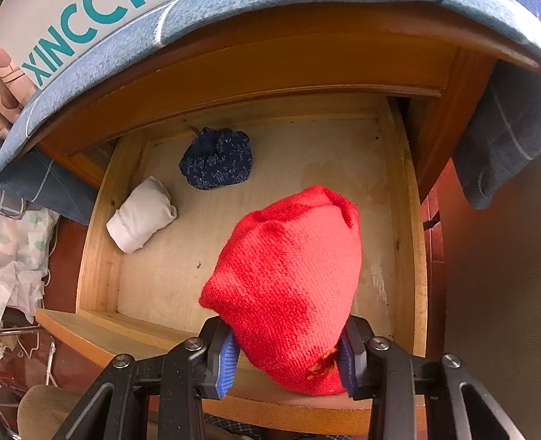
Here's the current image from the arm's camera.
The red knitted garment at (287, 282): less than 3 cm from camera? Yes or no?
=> No
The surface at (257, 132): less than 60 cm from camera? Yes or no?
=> Yes
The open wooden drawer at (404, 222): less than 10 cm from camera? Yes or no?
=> No
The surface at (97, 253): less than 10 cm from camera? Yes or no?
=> No
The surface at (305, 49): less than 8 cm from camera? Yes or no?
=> No
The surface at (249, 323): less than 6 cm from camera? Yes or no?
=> No
